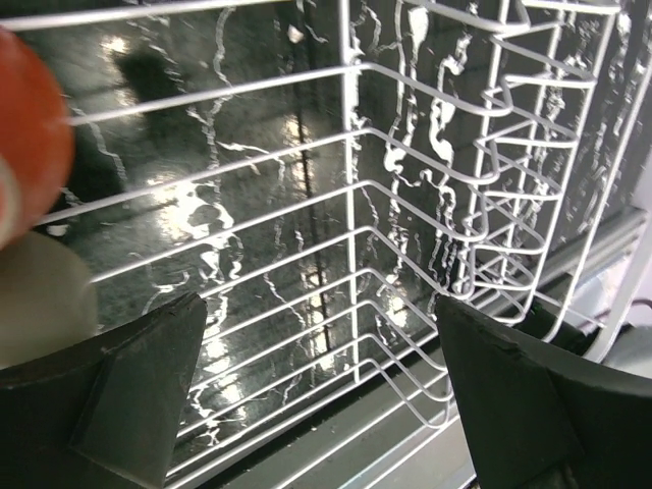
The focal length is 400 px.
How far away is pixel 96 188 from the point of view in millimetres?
167

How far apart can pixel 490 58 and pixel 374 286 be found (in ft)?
0.584

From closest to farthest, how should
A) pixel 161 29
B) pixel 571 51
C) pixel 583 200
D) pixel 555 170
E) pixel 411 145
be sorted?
pixel 161 29 → pixel 411 145 → pixel 571 51 → pixel 555 170 → pixel 583 200

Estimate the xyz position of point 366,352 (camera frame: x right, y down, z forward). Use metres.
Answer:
(0.033, 0.089, 0.336)

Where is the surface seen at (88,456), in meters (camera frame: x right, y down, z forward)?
(-0.045, 0.040, 0.075)

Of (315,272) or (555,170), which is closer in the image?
(315,272)

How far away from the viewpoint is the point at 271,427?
309 millimetres

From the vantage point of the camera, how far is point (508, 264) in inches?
16.42

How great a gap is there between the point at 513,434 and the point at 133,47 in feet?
0.589

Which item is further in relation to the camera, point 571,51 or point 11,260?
point 571,51

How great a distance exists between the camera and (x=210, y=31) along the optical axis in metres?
0.164

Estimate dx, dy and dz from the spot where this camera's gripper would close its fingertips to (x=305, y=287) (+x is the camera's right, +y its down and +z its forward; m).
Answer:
(-0.013, 0.007, 0.113)

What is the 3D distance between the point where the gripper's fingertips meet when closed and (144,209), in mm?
96

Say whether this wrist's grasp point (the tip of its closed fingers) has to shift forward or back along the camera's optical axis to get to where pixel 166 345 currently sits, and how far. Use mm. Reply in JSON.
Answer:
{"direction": "back", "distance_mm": 39}

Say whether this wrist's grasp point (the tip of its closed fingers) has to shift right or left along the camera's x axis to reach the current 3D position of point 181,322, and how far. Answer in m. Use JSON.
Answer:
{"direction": "left", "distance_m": 0.043}

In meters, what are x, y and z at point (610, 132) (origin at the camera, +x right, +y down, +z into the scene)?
(0.301, -0.123, 0.417)

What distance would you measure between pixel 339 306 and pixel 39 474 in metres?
0.232

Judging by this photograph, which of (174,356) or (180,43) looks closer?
(174,356)

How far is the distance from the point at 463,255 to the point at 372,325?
97mm

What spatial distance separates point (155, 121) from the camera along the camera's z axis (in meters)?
0.168

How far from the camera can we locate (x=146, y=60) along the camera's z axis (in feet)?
0.514

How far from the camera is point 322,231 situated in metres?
0.249

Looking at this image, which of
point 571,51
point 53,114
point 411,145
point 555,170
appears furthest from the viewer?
point 555,170

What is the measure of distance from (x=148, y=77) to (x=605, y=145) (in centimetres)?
45.9

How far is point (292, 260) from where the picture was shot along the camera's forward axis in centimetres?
24.5

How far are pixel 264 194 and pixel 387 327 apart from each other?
0.179m

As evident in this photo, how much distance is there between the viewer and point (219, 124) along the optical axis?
0.184m
